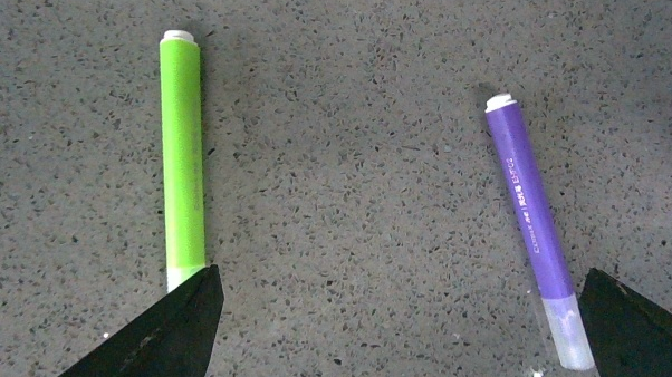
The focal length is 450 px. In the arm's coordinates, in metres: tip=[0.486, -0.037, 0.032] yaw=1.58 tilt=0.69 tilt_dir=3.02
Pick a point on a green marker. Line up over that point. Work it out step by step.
Green marker: pixel (180, 55)
Going straight down, the gripper lands at: (349, 274)
Error right in the picture ≈ -0.076 m
Error up in the picture ≈ 0.090 m
Picture right, in the arm's axes = (cos(yaw), sin(yaw)) = (cos(1.58), sin(1.58)) = (-0.009, 1.000)
Picture up, in the arm's axes = (-sin(yaw), cos(yaw)) = (-1.000, -0.009)
Move = error right * picture right + error up * picture up = -0.076 * (-0.009, 1.000) + 0.090 * (-1.000, -0.009) = (-0.089, -0.077) m
Goal = tip + move = (0.486, -0.037) + (-0.089, -0.077) = (0.397, -0.114) m
Distance to move = sqrt((-0.089)^2 + (-0.077)^2) = 0.118 m
Lined up already (within 0.02 m)? 0.118 >= 0.02, so no
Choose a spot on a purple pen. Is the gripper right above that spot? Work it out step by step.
Purple pen: pixel (509, 133)
Going straight down, the gripper lands at: (349, 274)
Error right in the picture ≈ 0.070 m
Error up in the picture ≈ 0.063 m
Picture right, in the arm's axes = (cos(yaw), sin(yaw)) = (cos(1.58), sin(1.58)) = (-0.009, 1.000)
Picture up, in the arm's axes = (-sin(yaw), cos(yaw)) = (-1.000, -0.009)
Move = error right * picture right + error up * picture up = 0.070 * (-0.009, 1.000) + 0.063 * (-1.000, -0.009) = (-0.064, 0.069) m
Goal = tip + move = (0.486, -0.037) + (-0.064, 0.069) = (0.422, 0.032) m
Distance to move = sqrt((-0.064)^2 + 0.069^2) = 0.094 m
Lined up (within 0.02 m)? 0.094 >= 0.02, so no
